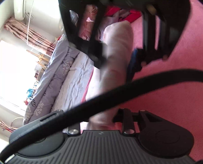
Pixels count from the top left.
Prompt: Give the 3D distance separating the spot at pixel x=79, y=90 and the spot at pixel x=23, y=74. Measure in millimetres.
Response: 2741mm.

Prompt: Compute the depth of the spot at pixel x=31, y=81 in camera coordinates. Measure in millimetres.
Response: 2270mm.

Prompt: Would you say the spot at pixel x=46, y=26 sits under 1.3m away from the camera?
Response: No.

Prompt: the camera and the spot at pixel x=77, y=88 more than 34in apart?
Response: No.

